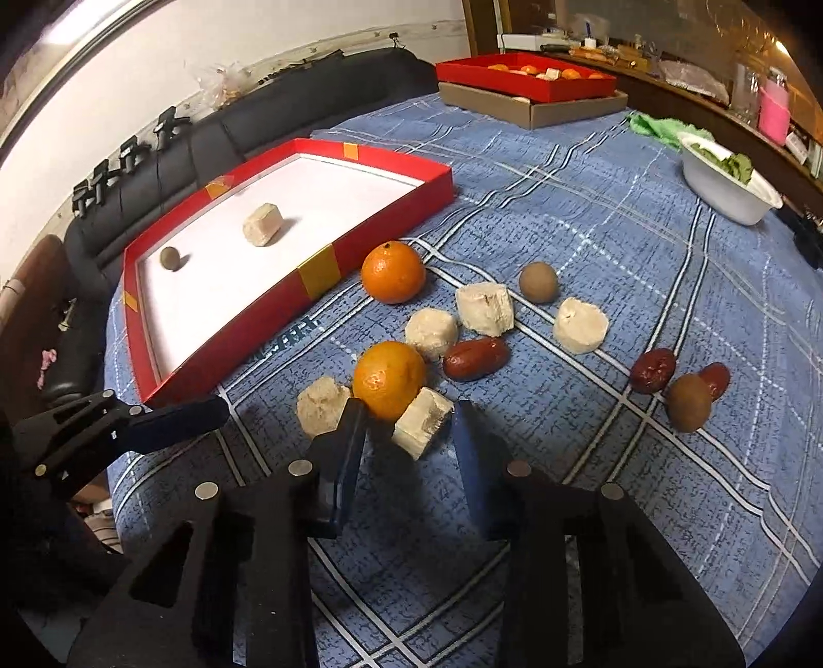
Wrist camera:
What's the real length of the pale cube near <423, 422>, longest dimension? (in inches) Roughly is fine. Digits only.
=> 1
